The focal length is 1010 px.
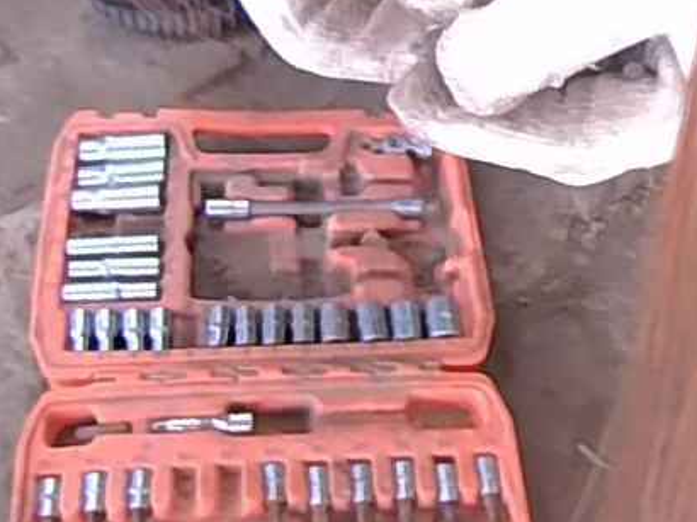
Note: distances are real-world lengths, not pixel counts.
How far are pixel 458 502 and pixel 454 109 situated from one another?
0.299m

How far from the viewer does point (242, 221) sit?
59.3cm

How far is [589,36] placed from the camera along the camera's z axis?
9.48 inches

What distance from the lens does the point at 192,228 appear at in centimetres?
59.2

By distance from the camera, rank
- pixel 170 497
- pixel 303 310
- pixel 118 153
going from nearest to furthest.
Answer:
pixel 170 497, pixel 303 310, pixel 118 153

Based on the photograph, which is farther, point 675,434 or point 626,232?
point 626,232

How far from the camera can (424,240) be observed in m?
0.608

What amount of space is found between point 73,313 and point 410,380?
0.181 m

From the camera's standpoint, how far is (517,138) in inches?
10.02

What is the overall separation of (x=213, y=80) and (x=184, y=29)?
5.2 centimetres

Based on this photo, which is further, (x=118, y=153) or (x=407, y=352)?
(x=118, y=153)

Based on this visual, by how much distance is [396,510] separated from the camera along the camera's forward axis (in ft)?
1.631

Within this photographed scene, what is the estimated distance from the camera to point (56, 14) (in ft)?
2.391

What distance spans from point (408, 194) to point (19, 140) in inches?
9.99

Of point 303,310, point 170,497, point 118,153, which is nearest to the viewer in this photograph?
point 170,497

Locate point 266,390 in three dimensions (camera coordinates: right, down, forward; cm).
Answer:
(-4.2, 6.7, 51.8)

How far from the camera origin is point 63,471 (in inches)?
19.34

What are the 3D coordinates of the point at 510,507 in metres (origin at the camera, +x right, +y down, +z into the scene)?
(0.081, 0.123, 0.494)

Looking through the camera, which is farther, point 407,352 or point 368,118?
point 368,118

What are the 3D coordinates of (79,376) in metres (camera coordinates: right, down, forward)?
(-0.136, 0.059, 0.515)

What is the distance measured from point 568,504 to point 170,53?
1.342ft

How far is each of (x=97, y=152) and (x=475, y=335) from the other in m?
0.248

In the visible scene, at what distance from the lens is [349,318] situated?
54.7cm
